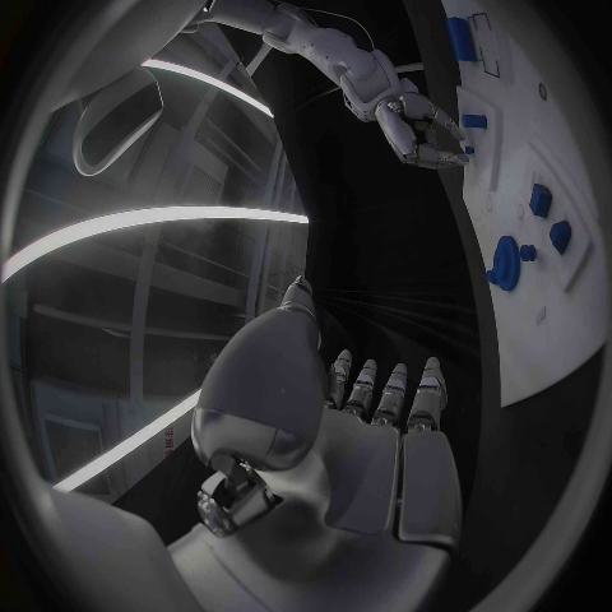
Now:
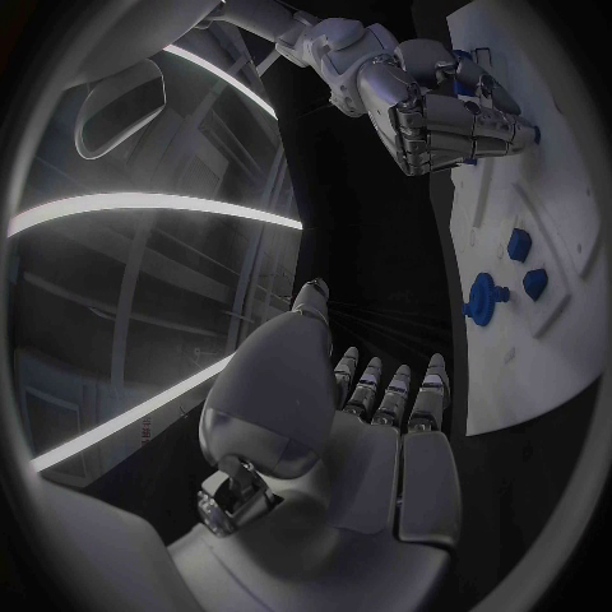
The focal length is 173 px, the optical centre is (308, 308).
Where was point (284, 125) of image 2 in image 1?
[282, 121]
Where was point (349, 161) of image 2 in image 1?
[350, 147]
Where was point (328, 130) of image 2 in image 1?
[325, 119]
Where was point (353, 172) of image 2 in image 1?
[355, 158]
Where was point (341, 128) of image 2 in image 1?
[338, 115]
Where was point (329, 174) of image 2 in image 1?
[331, 163]
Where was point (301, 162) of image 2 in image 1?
[301, 155]
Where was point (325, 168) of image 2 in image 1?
[327, 158]
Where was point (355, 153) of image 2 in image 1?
[355, 138]
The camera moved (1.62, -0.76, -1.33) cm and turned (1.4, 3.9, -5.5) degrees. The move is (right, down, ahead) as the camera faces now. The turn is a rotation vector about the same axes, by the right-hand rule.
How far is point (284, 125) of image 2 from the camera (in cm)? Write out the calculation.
Match in image 1: (282, 121)
Lens distortion: too large to triangulate
Depth by eye: about 111.7 cm
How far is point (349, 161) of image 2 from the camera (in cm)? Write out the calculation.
Match in image 1: (350, 147)
Lens distortion: too large to triangulate
Depth by eye: about 111.0 cm
